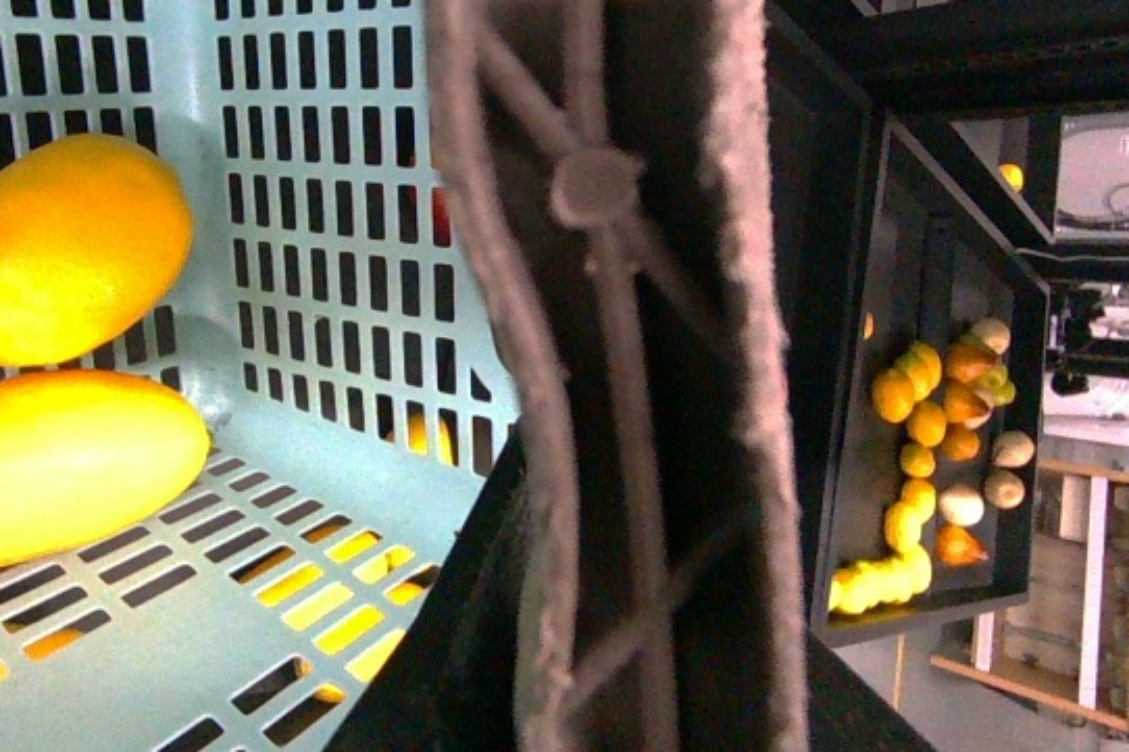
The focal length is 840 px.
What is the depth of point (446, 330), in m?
0.28
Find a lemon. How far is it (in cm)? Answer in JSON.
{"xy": [61, 246], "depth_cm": 25.2}
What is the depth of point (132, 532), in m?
0.30
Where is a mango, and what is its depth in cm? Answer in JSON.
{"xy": [9, 471], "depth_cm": 24.9}
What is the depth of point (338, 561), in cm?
28.5
